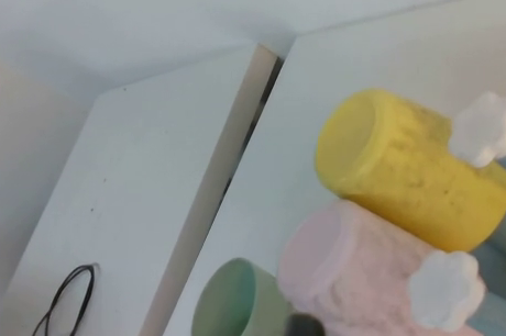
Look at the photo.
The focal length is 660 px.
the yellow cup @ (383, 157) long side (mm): 104
